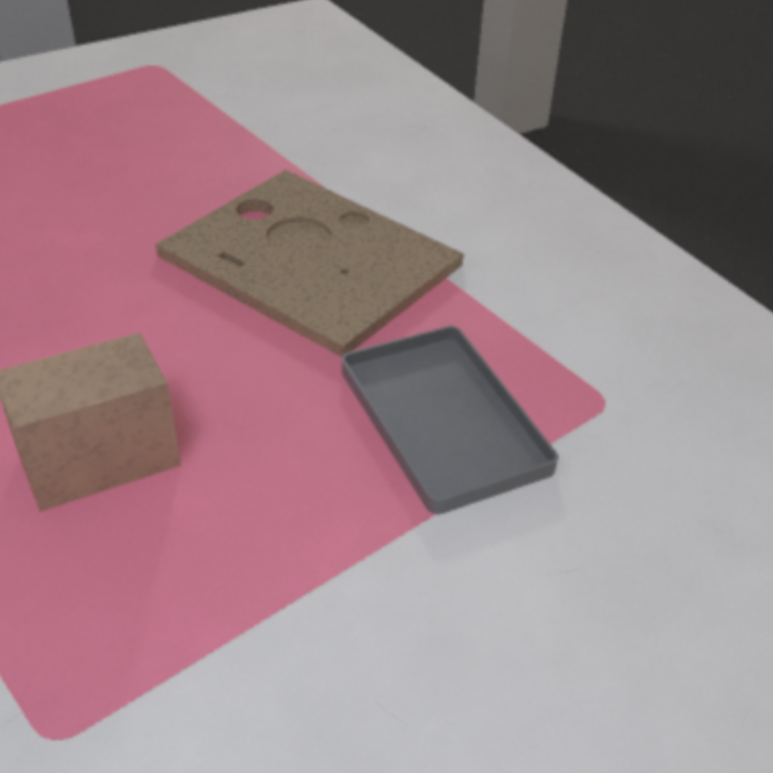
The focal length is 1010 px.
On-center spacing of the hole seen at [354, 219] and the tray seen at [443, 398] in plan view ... 6.6 inches
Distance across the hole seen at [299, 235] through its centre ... 1.5 inches
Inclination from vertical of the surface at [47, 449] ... 0°
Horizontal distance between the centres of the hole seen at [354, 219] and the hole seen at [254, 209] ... 2.4 inches
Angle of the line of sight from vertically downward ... 48°
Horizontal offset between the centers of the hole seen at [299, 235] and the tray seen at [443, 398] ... 6.4 inches
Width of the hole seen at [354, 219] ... 0.7 inches
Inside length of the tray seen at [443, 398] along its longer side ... 4.2 inches
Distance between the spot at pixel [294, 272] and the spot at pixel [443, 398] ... 4.8 inches
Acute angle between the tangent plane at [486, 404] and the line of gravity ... 90°
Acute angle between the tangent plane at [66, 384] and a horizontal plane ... 0°
